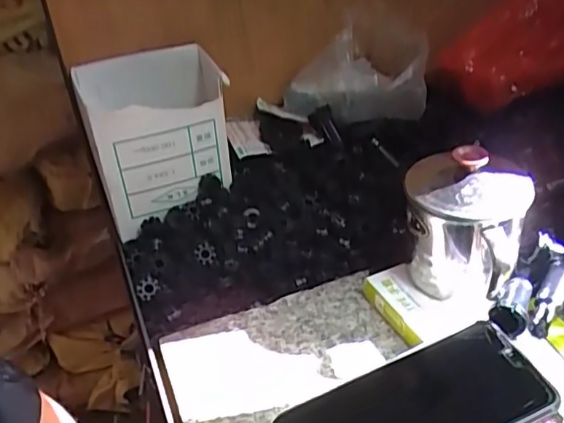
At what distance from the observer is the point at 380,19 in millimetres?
551

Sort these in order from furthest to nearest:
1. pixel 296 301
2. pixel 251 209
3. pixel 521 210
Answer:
pixel 251 209
pixel 296 301
pixel 521 210

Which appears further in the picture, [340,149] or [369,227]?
[340,149]

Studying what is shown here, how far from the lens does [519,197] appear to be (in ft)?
1.243

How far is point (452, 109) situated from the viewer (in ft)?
2.057

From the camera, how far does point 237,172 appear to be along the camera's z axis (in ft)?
1.869

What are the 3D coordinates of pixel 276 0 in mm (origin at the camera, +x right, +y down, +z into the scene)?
(-5, -196, 536)

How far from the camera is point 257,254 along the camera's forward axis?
513 millimetres

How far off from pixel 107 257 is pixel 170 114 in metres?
0.694

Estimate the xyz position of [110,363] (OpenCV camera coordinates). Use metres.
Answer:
(-0.386, 0.342, 1.297)

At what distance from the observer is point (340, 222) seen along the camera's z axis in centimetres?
50.8

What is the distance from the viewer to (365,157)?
553 mm

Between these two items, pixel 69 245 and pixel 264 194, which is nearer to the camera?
pixel 264 194

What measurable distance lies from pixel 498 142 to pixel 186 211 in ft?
0.987

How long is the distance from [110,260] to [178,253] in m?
0.662

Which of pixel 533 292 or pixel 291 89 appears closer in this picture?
pixel 533 292

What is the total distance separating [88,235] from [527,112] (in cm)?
80.9

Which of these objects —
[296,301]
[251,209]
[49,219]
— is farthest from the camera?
[49,219]

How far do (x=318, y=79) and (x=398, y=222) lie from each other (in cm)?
17.4

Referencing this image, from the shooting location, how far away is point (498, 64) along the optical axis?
60.9 centimetres

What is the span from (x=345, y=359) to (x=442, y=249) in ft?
0.337

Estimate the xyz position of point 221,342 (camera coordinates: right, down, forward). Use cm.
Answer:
(-4.5, 9.7, 42.8)

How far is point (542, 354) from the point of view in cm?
36.8
